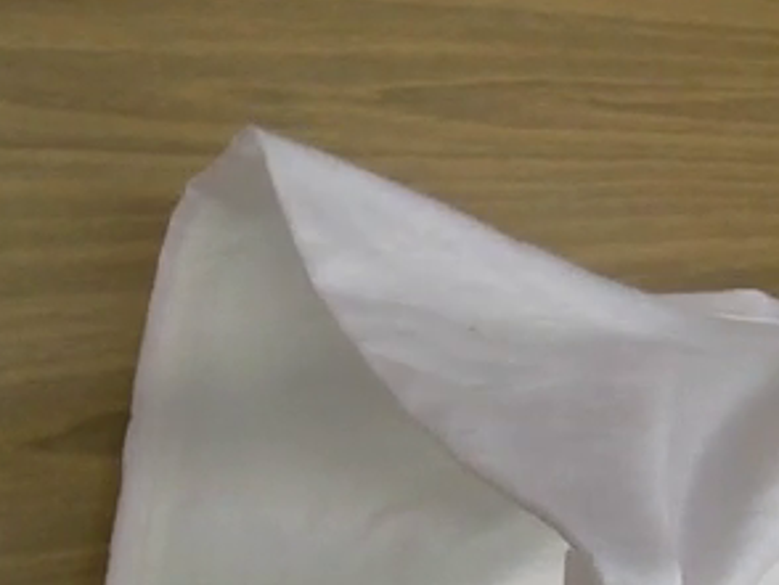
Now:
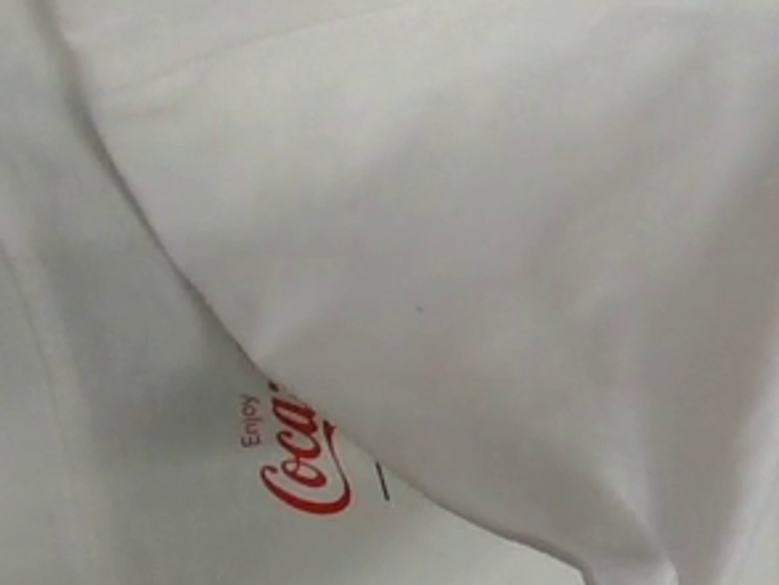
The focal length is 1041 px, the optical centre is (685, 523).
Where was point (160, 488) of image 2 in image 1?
out of view
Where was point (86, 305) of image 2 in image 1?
out of view
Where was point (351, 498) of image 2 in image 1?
out of view
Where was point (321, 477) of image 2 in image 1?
out of view
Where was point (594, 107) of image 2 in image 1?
out of view
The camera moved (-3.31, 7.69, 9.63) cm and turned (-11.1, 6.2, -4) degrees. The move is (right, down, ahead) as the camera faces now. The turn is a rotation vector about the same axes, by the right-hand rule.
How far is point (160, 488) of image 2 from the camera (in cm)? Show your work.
In image 1: out of view, so can't triangulate
Depth by eye ~ 22.2 cm
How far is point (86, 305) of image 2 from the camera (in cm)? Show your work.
In image 1: out of view, so can't triangulate
Depth by eye ~ 20.5 cm
